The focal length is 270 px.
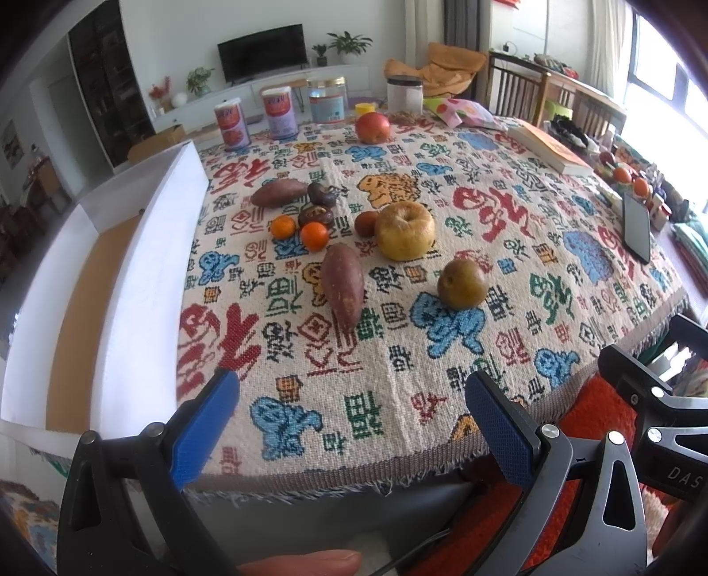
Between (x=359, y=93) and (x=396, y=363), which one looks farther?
(x=359, y=93)

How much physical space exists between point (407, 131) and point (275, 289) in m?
0.468

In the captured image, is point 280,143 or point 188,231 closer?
point 188,231

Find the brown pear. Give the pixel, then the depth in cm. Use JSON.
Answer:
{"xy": [463, 284], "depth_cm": 22.6}

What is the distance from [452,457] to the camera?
18.2 centimetres

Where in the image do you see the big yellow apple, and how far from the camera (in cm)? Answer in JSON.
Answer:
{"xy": [405, 231], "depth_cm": 25.5}

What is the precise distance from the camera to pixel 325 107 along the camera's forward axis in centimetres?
50.0

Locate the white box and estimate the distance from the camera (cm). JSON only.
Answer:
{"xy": [146, 284], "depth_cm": 21.1}

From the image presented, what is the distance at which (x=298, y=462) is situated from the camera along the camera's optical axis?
183 millimetres

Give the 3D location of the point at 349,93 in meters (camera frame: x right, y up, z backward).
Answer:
(-0.013, 2.067, -2.282)

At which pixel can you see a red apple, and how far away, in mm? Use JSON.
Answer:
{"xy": [373, 127], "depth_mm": 440}

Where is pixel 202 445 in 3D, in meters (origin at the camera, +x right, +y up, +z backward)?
(-0.049, -0.050, -0.071)

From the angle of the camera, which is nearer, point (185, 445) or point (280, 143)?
point (185, 445)

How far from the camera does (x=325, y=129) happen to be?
54.8 centimetres

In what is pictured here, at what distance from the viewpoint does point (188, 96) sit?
1.936 meters

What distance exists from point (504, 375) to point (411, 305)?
112 mm

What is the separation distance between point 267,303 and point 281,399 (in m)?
0.104

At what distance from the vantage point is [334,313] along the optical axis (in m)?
0.244

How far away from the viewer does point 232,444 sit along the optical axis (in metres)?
0.191

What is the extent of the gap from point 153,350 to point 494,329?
323 millimetres

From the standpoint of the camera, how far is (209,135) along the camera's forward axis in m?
2.034
